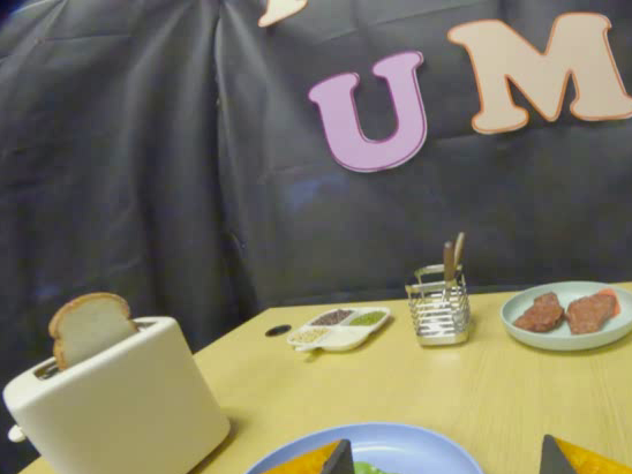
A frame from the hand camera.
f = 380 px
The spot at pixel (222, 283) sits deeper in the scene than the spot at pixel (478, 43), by 34 centimeters.
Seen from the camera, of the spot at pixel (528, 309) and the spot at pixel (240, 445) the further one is the spot at pixel (528, 309).
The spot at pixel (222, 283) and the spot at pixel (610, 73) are 115 centimeters apart.
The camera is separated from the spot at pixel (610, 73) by 57 centimeters.
